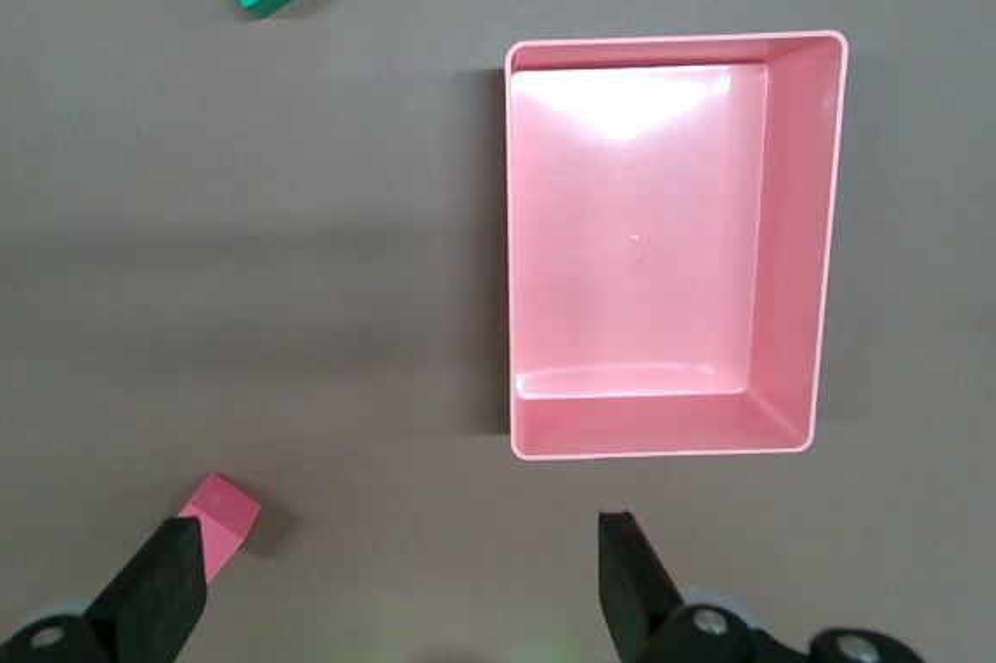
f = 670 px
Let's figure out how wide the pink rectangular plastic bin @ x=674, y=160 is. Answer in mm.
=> 251 millimetres.
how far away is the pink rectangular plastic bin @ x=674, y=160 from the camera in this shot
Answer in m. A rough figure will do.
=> 0.58 metres.
